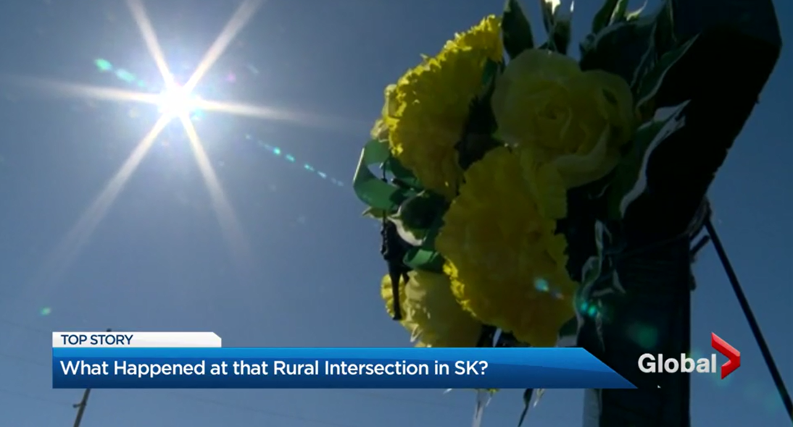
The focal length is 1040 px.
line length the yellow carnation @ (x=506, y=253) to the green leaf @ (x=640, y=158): 78 mm
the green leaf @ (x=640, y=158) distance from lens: 489 mm
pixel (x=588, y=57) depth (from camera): 545 mm
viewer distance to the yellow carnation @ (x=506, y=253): 502 mm
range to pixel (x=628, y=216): 503 mm
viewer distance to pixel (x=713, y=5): 473 mm
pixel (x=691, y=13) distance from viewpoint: 481 mm
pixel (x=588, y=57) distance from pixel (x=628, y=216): 95 mm
